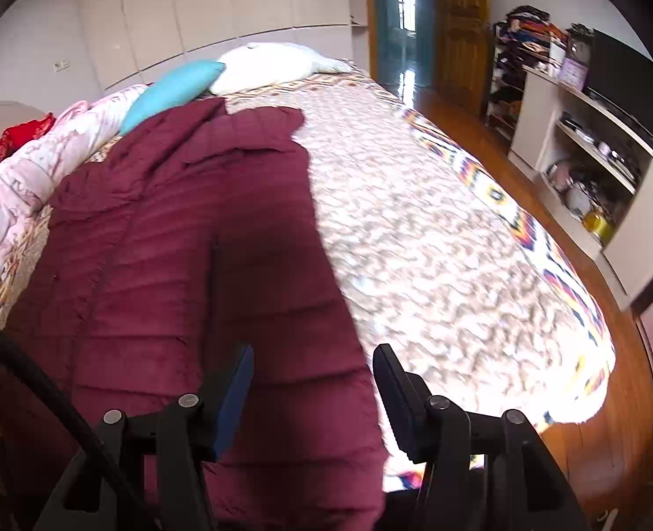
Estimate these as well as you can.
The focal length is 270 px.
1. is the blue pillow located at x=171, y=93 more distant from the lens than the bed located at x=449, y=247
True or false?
true
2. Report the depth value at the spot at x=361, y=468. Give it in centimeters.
approximately 12.3 cm
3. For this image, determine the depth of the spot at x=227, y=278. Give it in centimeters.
approximately 20.3 cm
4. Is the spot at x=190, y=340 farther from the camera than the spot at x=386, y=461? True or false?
true
